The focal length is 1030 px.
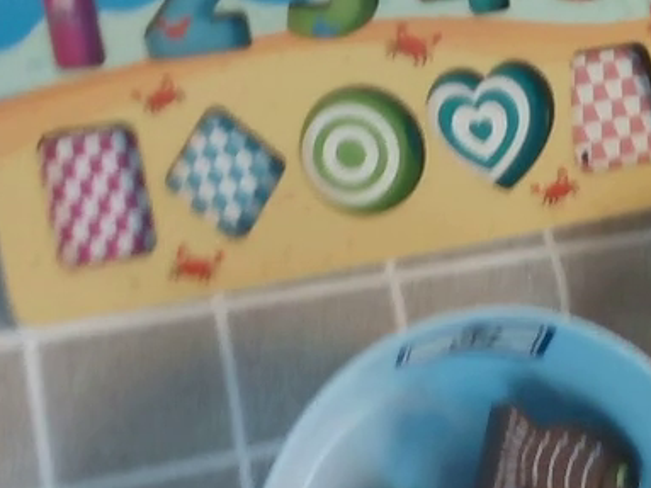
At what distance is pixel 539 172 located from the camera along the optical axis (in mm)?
291

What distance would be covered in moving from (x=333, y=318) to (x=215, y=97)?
66mm

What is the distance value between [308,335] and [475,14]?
0.337 feet

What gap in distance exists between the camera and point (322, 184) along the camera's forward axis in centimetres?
27.8

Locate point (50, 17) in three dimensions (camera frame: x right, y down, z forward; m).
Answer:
(-0.070, -0.058, 0.271)

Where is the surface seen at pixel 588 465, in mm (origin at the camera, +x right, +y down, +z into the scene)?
(65, 55, 253)

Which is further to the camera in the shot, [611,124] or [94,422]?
[611,124]

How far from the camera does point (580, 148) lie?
0.967 ft

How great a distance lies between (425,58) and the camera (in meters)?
0.289

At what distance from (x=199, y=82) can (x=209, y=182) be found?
2.7 cm

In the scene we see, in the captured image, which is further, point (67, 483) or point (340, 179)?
point (340, 179)

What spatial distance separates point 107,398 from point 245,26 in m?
0.105

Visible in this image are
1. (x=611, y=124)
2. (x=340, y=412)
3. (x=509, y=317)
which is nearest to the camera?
(x=509, y=317)

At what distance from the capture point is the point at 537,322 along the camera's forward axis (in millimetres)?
238

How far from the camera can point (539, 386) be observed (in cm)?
26.6

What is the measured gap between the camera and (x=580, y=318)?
29.0 centimetres

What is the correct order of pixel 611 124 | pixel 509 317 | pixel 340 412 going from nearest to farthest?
pixel 509 317 → pixel 340 412 → pixel 611 124

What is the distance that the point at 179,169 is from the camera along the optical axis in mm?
270

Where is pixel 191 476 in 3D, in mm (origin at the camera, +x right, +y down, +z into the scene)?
(-34, 59, 261)

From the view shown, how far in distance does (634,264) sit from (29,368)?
6.61 inches

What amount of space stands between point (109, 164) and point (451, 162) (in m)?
0.092

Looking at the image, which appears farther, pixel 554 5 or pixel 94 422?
pixel 554 5

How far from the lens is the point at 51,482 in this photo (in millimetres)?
255
